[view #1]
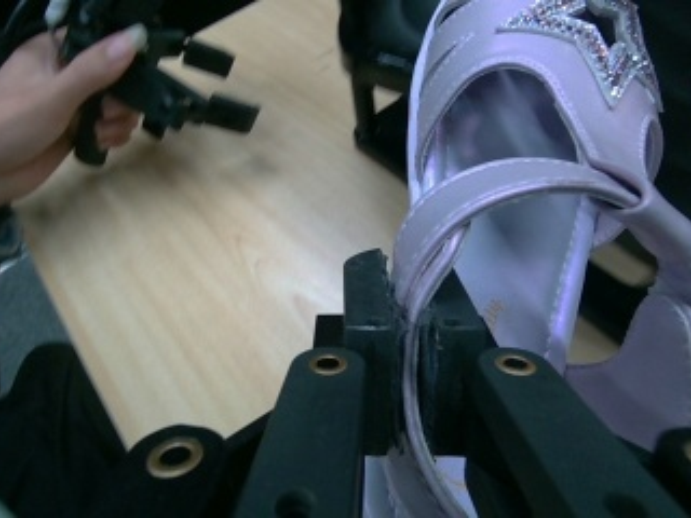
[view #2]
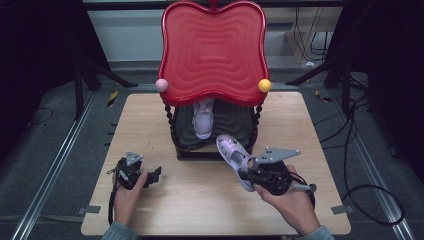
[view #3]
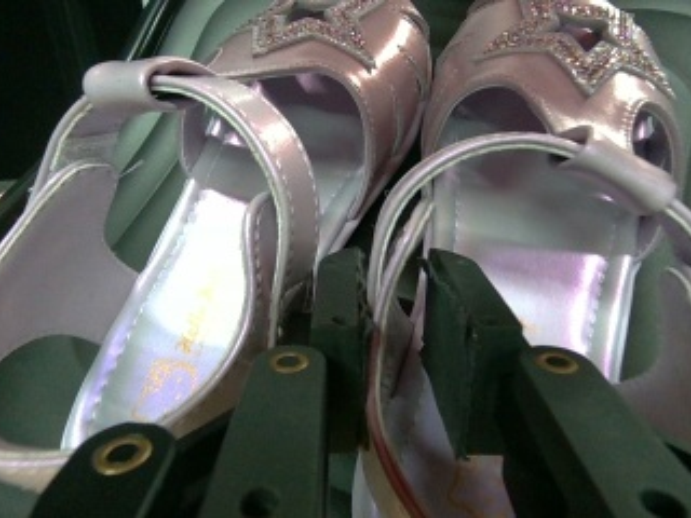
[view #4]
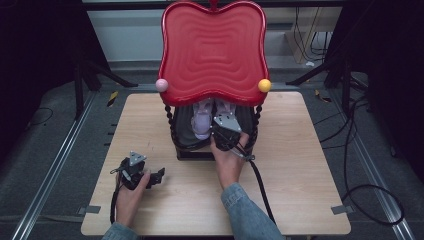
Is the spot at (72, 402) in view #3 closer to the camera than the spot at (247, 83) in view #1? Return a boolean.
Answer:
true
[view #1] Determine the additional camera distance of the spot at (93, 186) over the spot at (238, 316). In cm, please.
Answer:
9.2 centimetres
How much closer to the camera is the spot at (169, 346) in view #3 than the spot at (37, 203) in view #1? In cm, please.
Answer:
28.1 centimetres
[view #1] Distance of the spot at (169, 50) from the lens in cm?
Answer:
37.0 centimetres
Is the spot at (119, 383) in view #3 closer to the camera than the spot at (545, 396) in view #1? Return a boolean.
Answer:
false
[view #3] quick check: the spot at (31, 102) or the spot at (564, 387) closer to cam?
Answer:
the spot at (564, 387)
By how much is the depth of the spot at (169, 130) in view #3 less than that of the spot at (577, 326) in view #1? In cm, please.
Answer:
7.0 centimetres
